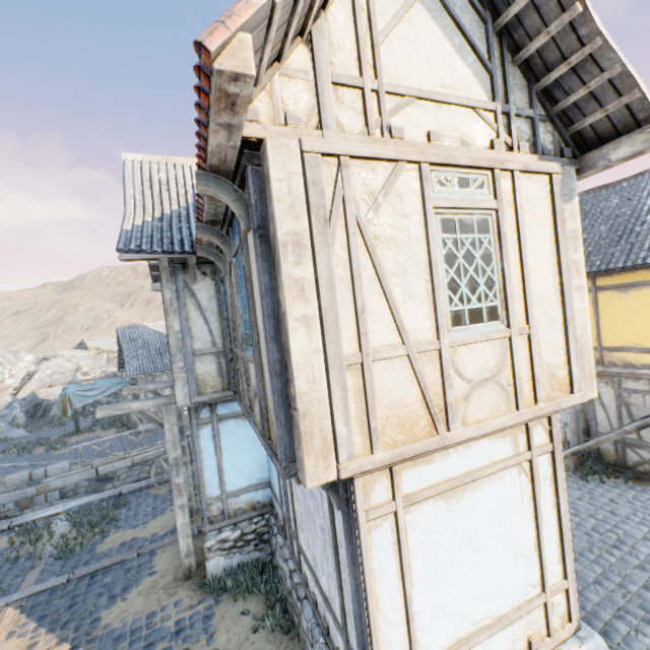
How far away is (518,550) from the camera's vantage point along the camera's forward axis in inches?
156

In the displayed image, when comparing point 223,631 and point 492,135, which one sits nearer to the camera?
point 492,135

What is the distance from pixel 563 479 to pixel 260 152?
5278 mm

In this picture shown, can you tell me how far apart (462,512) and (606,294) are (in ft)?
29.9

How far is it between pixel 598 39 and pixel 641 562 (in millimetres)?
8822

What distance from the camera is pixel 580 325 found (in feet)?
13.7

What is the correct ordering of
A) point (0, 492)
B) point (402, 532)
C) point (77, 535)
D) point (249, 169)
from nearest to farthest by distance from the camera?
point (249, 169), point (402, 532), point (77, 535), point (0, 492)

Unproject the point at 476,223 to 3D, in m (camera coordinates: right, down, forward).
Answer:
(1.67, -1.11, 3.57)

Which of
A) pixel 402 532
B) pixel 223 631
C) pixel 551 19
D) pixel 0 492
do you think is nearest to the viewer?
pixel 402 532

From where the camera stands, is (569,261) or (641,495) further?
(641,495)

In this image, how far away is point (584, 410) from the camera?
10.1 meters

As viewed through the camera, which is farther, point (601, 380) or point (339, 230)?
point (601, 380)

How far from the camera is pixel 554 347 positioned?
13.1 ft

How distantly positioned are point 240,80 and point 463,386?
327 centimetres

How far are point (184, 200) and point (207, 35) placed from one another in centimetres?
639

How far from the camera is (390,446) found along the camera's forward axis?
10.2ft

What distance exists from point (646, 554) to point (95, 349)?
4767 centimetres

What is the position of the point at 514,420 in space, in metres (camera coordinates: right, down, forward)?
(2.12, 1.07, 3.64)

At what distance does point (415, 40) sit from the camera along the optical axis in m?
3.45

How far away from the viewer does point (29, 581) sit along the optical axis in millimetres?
7754

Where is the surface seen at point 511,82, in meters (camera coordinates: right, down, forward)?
(2.28, -2.96, 3.97)

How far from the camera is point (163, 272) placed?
645 centimetres

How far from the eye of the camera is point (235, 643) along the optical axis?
565 centimetres
